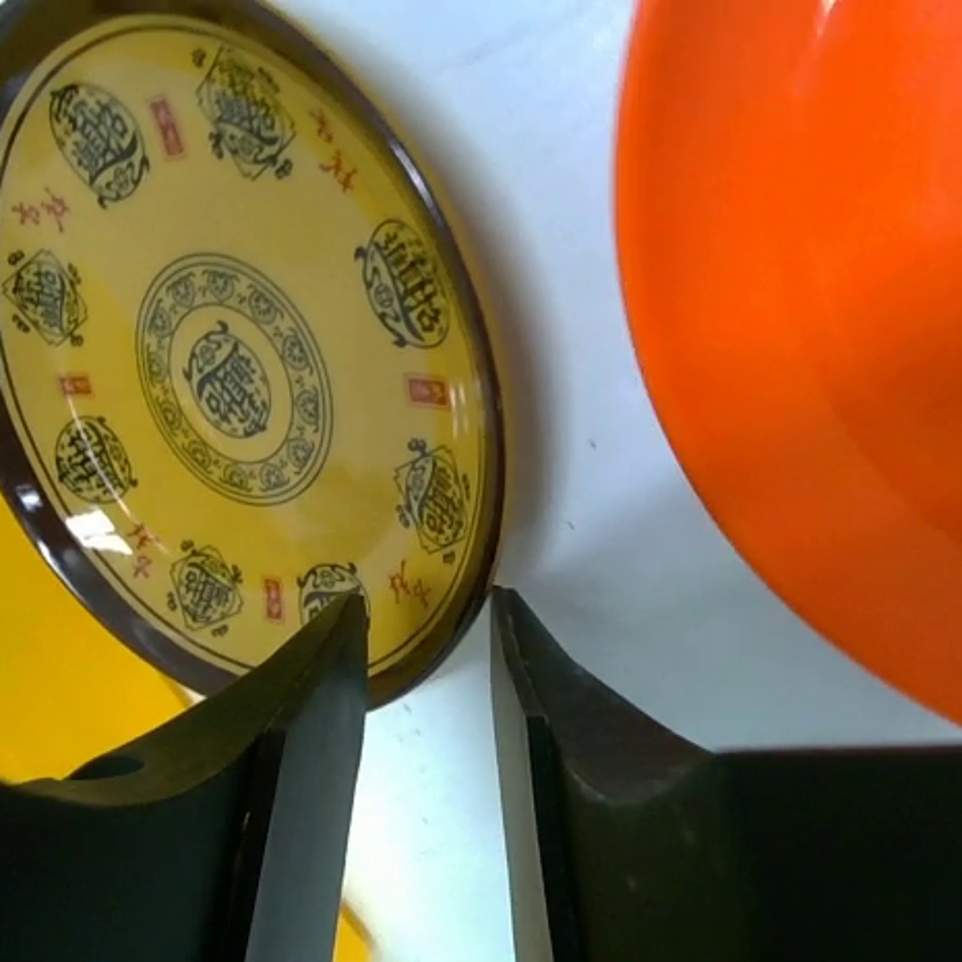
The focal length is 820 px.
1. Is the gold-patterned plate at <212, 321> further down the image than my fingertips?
No.
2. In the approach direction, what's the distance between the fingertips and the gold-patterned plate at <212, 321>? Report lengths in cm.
4.6 cm from the fingertips.
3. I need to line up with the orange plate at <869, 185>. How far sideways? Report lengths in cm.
Approximately 5.7 cm right.
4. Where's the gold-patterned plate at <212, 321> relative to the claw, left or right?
Confirmed: left.
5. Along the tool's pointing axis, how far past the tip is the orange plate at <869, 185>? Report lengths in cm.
Approximately 1.4 cm.
